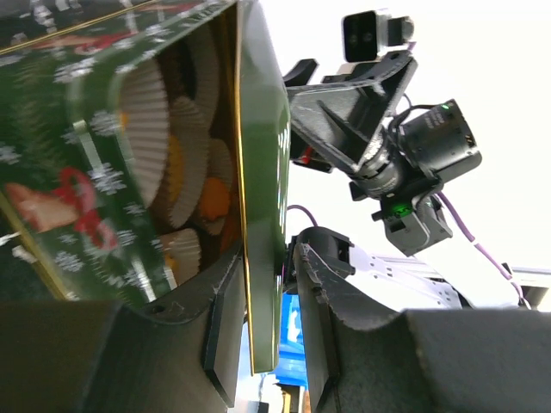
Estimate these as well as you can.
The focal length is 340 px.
How much farther from the viewer is the spot at pixel (429, 39) than the spot at pixel (272, 173)?
Options: 0.467 meters | 0.315 meters
=> 0.467 meters
How far off is the spot at pixel (234, 272) from whoever took this picture?
Options: 0.023 meters | 0.107 meters | 0.049 meters
=> 0.107 meters
If you measured from the camera, would the spot at pixel (297, 131) or the spot at pixel (90, 189) be closer?
Options: the spot at pixel (90, 189) | the spot at pixel (297, 131)
=> the spot at pixel (90, 189)
Looking at this photo, would you say the spot at pixel (28, 238) is nearer to the camera than the spot at pixel (199, 218)?
Options: Yes | No
=> Yes
